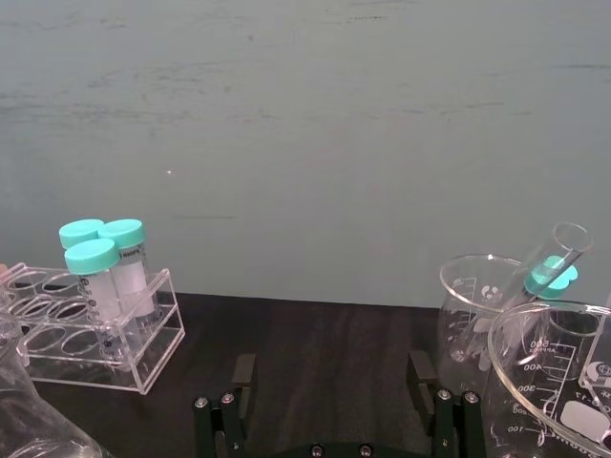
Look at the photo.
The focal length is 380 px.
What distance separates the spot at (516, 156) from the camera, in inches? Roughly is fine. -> 23in.
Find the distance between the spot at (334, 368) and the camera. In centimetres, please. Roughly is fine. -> 32cm.
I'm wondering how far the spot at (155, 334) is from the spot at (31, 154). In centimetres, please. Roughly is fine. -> 59cm.
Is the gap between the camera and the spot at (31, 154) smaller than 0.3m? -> No.
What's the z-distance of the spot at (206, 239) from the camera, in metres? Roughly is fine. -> 0.72m.
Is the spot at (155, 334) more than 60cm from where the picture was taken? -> No.
